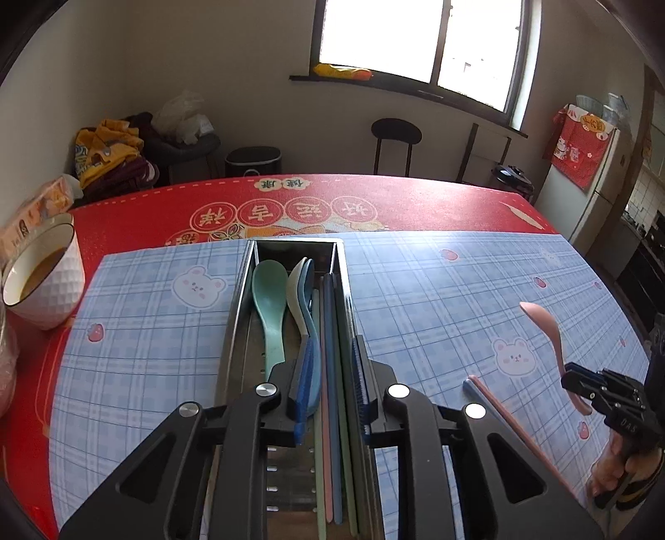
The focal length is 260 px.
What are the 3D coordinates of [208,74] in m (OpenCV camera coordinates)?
(-0.512, -0.844, 0.726)

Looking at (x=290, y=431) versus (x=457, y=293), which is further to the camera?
(x=457, y=293)

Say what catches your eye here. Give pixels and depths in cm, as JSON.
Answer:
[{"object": "chopsticks", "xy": [331, 374], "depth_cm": 19.1}, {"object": "blue spoon", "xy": [308, 279], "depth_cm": 23.4}, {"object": "metal tray", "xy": [241, 299], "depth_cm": 19.5}, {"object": "green spoon", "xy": [270, 308], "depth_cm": 22.3}]

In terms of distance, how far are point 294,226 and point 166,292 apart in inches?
7.46

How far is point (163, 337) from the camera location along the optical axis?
0.655ft

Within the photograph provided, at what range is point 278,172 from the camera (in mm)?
966

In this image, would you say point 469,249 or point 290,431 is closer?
point 290,431

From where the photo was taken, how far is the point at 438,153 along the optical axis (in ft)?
4.034

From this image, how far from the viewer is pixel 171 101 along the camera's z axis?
0.637m

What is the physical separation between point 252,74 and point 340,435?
1.193m

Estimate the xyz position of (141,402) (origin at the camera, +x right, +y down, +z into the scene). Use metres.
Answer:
(-0.158, 0.105, 0.151)

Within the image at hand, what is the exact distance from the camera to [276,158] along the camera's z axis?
3.015 ft

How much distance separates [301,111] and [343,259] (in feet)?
3.344

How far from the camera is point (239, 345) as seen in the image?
18.3cm

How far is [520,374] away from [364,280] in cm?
20.8

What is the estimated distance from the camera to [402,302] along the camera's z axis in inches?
10.36

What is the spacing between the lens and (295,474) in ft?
0.450

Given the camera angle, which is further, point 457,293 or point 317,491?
point 457,293
